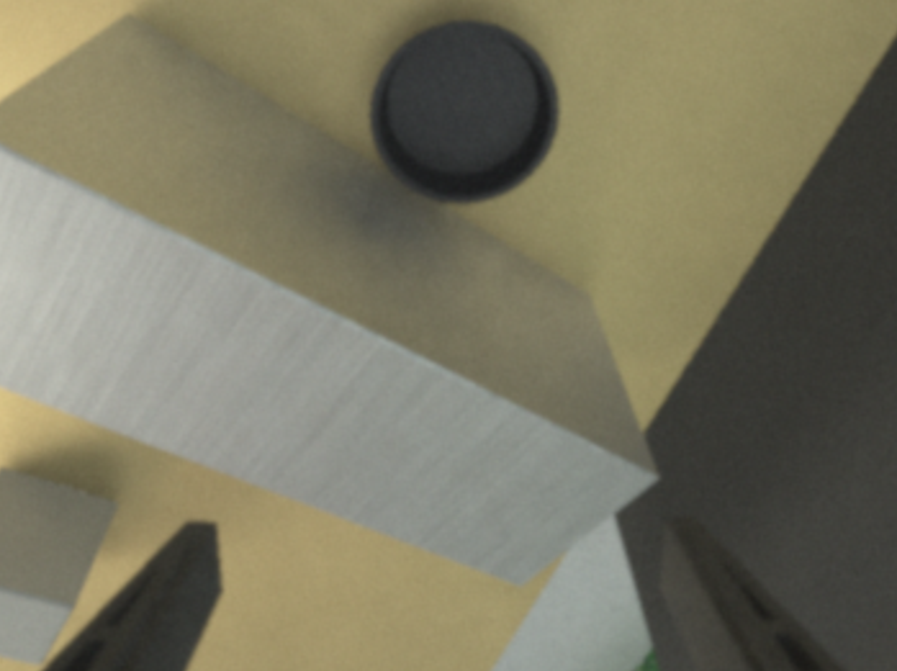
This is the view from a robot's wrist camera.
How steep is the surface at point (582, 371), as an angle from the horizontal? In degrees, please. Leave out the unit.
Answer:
90
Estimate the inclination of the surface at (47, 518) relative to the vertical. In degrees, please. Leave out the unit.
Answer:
0
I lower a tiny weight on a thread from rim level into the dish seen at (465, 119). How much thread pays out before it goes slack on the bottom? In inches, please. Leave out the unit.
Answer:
0.5
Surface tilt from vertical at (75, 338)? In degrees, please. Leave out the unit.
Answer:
90
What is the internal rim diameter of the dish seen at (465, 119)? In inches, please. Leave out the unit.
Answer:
2.3
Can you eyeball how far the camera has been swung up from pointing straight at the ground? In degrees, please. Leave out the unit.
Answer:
39
